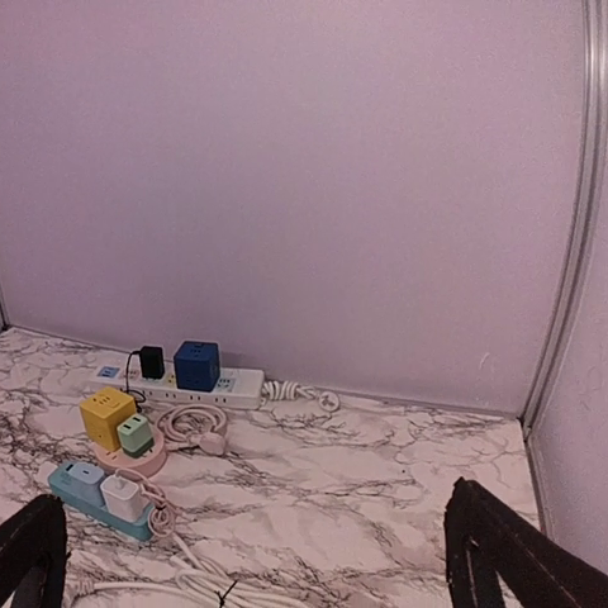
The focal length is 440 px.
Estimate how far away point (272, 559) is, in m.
0.428
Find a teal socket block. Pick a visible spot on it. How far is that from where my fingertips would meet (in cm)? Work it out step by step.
Where the fingertips would meet: pixel (251, 522), depth ≈ 9.4 cm
Teal socket block: pixel (134, 431), depth ≈ 53.3 cm
Ahead = object depth − fingertip depth = 53.3 − 9.4 = 43.9 cm
Right of the fingertips ≈ -14.5 cm
Down from the fingertips ≈ 11.5 cm
Straight-line distance = √(ahead² + right² + down²) = √(43.9² + (-14.5)² + 11.5²) = 47.6 cm
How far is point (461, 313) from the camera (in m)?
0.630
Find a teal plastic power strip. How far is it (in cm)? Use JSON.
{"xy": [75, 481], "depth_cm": 45.5}
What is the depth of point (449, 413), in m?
0.651
